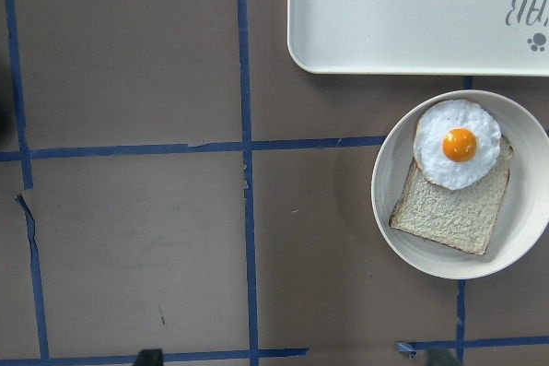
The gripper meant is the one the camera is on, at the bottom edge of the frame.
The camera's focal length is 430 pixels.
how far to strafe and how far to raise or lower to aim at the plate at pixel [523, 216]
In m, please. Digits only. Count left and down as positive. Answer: -0.279, -0.011
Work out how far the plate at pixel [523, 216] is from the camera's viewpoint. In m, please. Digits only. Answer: 0.470
